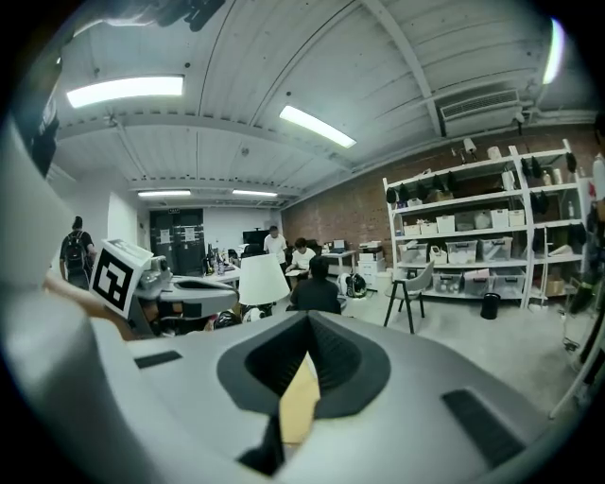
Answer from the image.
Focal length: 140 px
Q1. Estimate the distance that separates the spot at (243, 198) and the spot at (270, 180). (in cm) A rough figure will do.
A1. 119 cm

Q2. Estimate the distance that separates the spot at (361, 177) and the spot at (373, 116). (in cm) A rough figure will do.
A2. 148 cm

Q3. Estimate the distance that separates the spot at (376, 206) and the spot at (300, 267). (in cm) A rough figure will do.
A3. 207 cm

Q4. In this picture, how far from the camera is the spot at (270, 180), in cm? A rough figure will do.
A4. 373 cm

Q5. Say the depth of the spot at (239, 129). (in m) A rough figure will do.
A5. 1.58 m

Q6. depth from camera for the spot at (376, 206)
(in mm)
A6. 2885 mm

